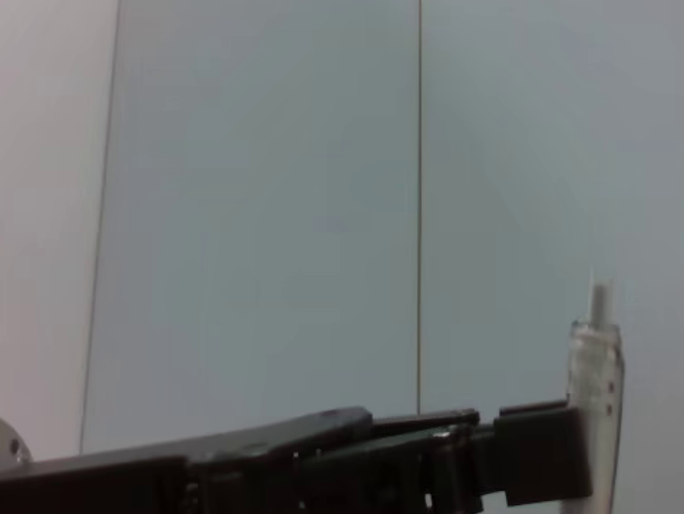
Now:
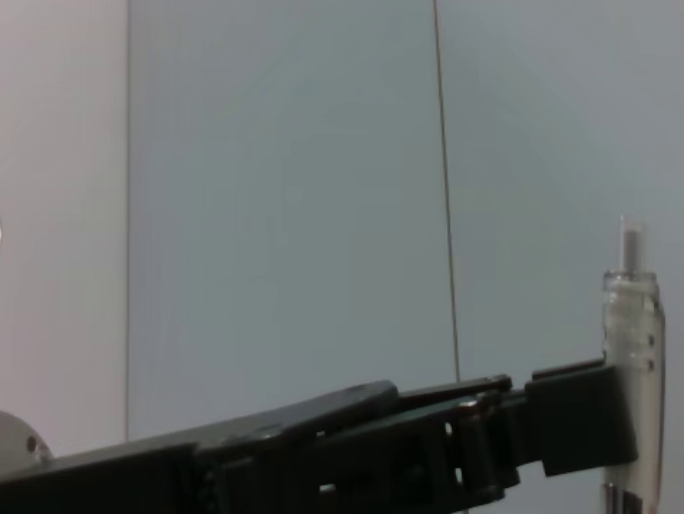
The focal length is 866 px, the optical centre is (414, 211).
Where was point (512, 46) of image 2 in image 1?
[493, 97]
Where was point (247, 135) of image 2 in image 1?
[227, 161]
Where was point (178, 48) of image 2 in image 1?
[165, 70]
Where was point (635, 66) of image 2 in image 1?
[609, 126]
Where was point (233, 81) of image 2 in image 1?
[217, 107]
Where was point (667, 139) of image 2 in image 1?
[635, 198]
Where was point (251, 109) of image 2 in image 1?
[233, 136]
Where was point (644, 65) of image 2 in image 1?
[617, 125]
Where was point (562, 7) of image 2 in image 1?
[543, 64]
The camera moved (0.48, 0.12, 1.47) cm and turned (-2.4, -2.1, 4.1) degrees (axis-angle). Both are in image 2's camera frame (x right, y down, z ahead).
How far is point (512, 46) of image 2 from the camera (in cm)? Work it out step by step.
Match in image 1: (493, 97)
Lens distortion: small
Corrected for the turn = (493, 97) rotated by (2.4, 2.1, -4.1) degrees = (516, 53)
Shift in y = 53 - 46 = 7 px, too small to triangulate
Estimated depth: about 54.9 cm
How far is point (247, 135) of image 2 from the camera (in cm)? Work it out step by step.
Match in image 1: (227, 161)
Lens distortion: small
Corrected for the turn = (227, 161) rotated by (2.4, 2.1, -4.1) degrees = (255, 137)
Shift in x = 255 - 247 = 8 px, too small to triangulate
Estimated depth: about 72.0 cm
